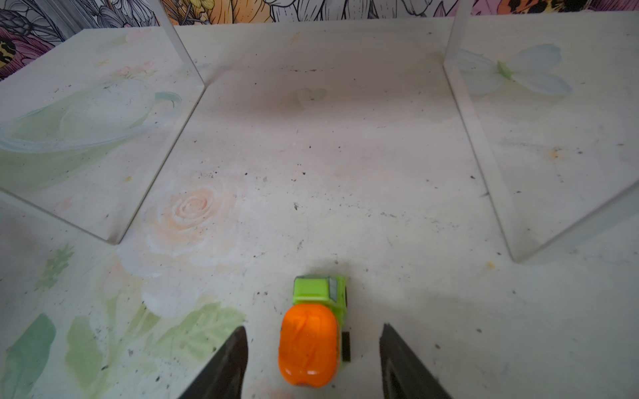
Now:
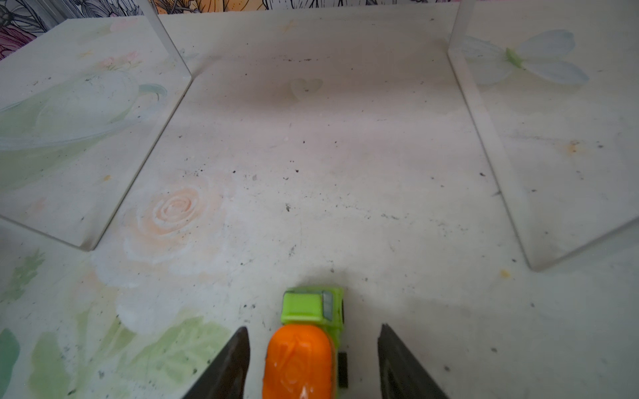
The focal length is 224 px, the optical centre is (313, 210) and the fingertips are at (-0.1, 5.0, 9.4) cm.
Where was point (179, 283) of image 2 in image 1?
[198, 273]
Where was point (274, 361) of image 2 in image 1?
[288, 334]
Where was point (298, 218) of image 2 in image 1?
[305, 216]
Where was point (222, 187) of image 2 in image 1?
[236, 188]
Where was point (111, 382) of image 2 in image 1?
[140, 359]
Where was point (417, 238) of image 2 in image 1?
[413, 233]
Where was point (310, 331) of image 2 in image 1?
[319, 309]
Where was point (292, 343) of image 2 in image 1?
[303, 317]
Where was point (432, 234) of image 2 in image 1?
[426, 230]
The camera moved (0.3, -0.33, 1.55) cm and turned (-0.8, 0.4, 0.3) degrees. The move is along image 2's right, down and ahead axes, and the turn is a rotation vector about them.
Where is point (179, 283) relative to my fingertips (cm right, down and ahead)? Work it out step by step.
Match in image 1: (198, 273)
Lens distortion: small
Corrected for the turn = (198, 273) rotated by (0.8, -0.4, -0.3) degrees = (197, 270)
Disparity in x = 197 - 179 = 18 px
Pixels from centre = 197 - 313 = -116 px
Depth = (focal length * move right - pixels from centre * move ahead) / disparity = (224 * 0.3 - (-116) * 1.55) / 18 = (67.2 - (-179.8)) / 18 = 247 / 18 = 13.7 cm
Right of the camera: about -8.2 cm
Down from the camera: about 4.2 cm
From the fingertips = (right, down, depth) - fingertips = (-8.2, 4.2, 13.7) - (-0.1, 5.0, 9.4) = (-8.1, -0.8, 4.3) cm
Between the fingers? no
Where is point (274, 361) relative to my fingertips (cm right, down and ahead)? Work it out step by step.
Match in image 1: (288, 334)
Lens distortion: small
Corrected for the turn = (288, 334) rotated by (0.8, -0.4, -0.3) degrees = (287, 330)
Disparity in y = 330 - 361 = -31 px
Pixels from centre = 330 - 210 = 120 px
Depth = (focal length * move down - pixels from centre * move ahead) / disparity = (224 * (-0.33) - 120 * 1.55) / (-31) = (-73.92 - 186) / (-31) = -259.92 / (-31) = 8.4 cm
Right of the camera: about -1.5 cm
Down from the camera: about 5.3 cm
From the fingertips = (right, down, depth) - fingertips = (-1.5, 5.3, 8.4) - (-0.1, 5.0, 9.4) = (-1.4, 0.3, -1.0) cm
Between the fingers? yes
